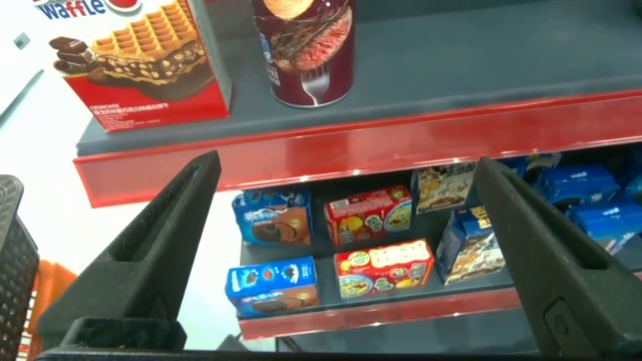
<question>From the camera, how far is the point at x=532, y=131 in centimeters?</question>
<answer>~23.6 centimetres.</answer>
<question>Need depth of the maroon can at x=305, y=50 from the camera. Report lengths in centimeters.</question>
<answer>~20.2 centimetres.</answer>
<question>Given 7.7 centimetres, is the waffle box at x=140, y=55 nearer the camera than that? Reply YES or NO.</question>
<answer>NO.</answer>
